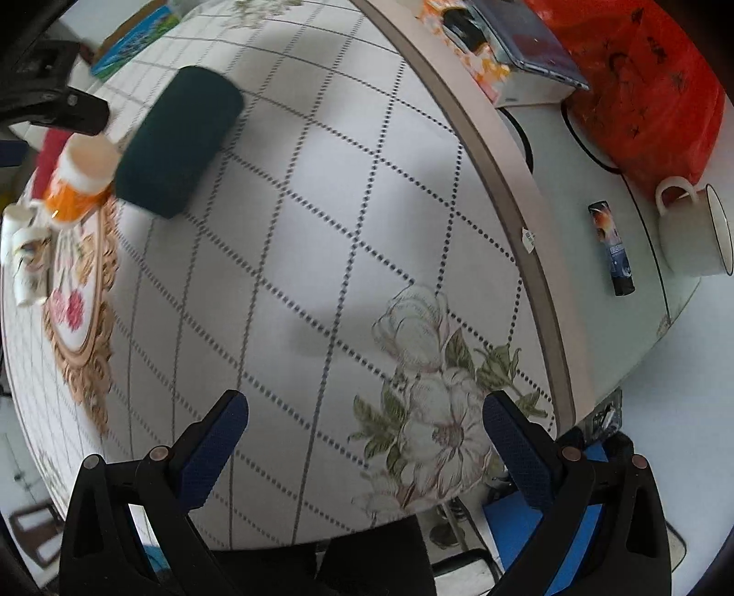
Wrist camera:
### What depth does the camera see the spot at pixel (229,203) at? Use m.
0.143 m.

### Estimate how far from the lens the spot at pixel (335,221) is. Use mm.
143 mm.

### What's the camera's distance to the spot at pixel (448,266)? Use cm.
14.2 cm.

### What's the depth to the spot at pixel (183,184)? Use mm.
128 mm.

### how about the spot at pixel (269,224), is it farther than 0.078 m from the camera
Yes.

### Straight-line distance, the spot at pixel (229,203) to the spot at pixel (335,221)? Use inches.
2.6 in.

